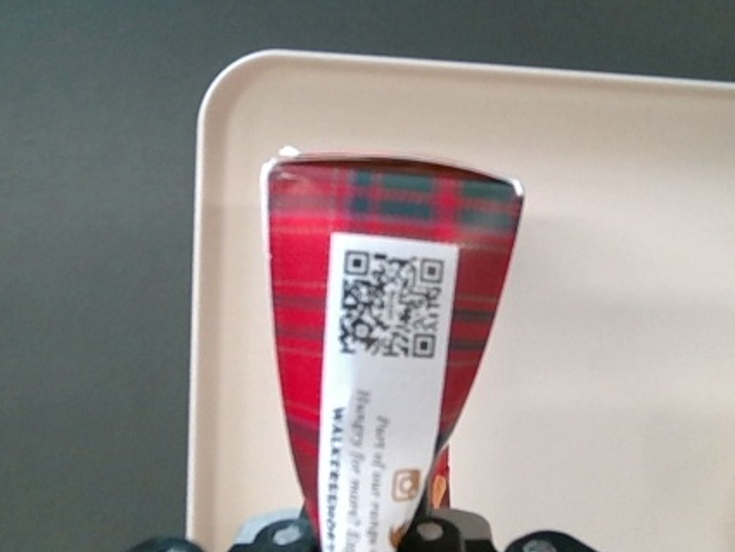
farther from camera: the spot at pixel (7,139) than the spot at pixel (300,263)? Format: JSON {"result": true}
Does the camera see the spot at pixel (619,338) at a greater distance than the spot at pixel (479,353)? Format: JSON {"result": true}
Quick one: depth of the tray at (639,163), in cm? Roughly is fine. Format: JSON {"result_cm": 31}
The spot at pixel (619,338) and the tray at (639,163): distance, in cm? Roughly is fine. Format: JSON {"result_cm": 8}
From the camera, how far is the spot at pixel (720,362), in cm? Roughly is fine. Format: JSON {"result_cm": 32}
